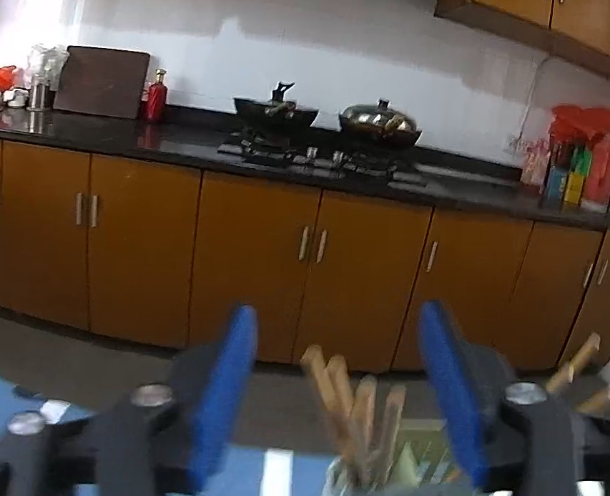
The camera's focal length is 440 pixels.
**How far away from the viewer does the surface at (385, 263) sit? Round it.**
1.5 m

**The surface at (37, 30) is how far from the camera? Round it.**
1.6 m

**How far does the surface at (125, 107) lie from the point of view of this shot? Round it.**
1.7 m

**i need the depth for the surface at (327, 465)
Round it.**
0.5 m

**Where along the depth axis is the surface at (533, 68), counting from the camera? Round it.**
1.8 m

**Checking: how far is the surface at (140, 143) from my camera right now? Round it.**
1.4 m

